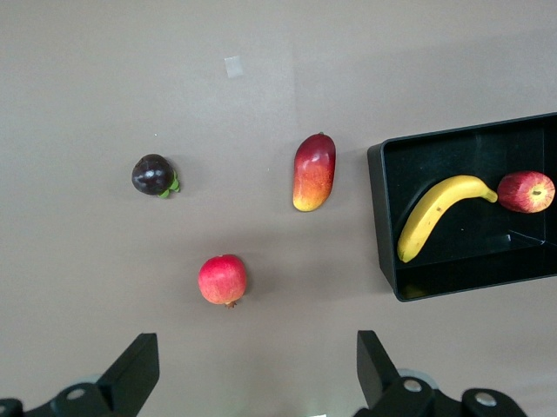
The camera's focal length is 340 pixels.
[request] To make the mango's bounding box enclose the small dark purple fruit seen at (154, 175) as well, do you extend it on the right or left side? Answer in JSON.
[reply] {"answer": "left"}
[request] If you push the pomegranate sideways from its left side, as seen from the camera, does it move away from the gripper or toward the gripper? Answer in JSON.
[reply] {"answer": "toward the gripper"}
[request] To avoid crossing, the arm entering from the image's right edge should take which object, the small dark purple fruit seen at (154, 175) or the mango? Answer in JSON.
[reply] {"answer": "the mango"}
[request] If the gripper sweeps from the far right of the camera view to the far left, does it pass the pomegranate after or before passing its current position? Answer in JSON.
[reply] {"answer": "after"}
